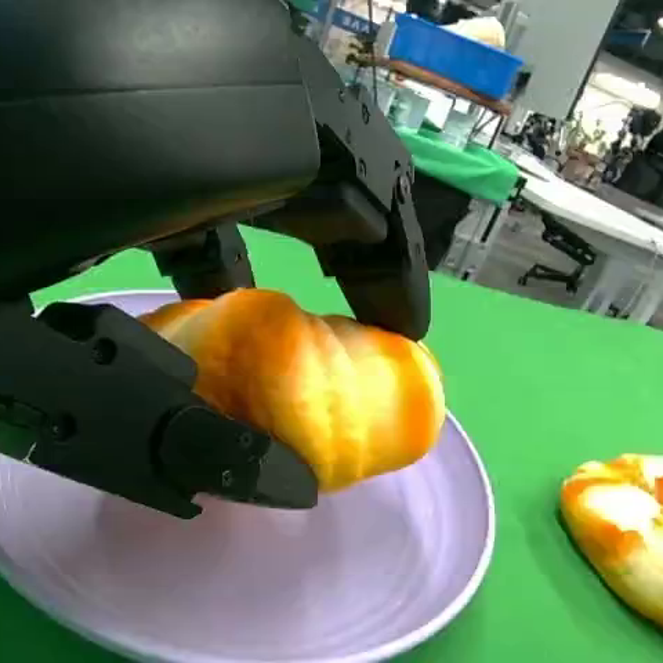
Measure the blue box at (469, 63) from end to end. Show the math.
Actual size ≈ 22.7 cm
Opposite edges: (395, 35), (513, 80)
Size in pixels = √((513 - 395)² + (80 - 35)²) = 126 px
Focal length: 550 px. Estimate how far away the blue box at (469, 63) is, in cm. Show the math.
Depth = focal length × actual size / size in pixels = 550 × 22.7 / 126 = 99.1 cm
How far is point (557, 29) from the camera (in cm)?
124.4
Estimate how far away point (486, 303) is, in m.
0.522
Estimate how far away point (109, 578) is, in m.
0.156
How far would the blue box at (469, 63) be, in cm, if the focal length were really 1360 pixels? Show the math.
Depth = focal length × actual size / size in pixels = 1360 × 22.7 / 126 = 245.0 cm
